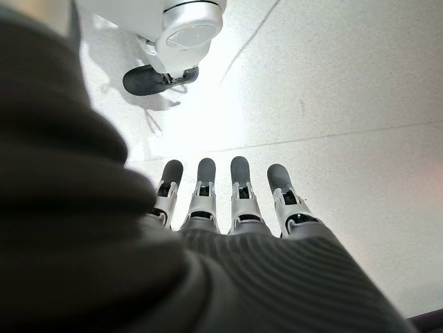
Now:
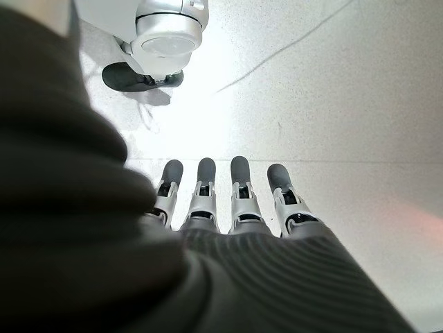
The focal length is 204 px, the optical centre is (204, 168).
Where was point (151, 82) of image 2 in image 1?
[170, 81]
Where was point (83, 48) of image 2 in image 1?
[102, 60]
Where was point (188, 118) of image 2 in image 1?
[209, 111]
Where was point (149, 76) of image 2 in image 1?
[168, 75]
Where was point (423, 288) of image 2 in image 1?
out of view
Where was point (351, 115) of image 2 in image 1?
[376, 80]
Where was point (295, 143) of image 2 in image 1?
[320, 118]
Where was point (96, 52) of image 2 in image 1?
[115, 62]
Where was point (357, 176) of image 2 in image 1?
[390, 143]
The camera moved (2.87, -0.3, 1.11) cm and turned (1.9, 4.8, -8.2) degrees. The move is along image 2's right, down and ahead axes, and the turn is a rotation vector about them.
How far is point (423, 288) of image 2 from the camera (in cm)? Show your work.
Same point in image 1: out of view, so can't triangulate
Depth by eye ~ 92.1 cm
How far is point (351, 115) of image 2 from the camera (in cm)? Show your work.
Same point in image 1: (376, 80)
Lens distortion: small
With the camera's turn undone = (376, 80) rotated by (-1.9, -4.8, 8.2) degrees = (356, 115)
Parallax in x = 356 - 351 = 5 px, too small to triangulate
Depth by eye ~ 61.2 cm
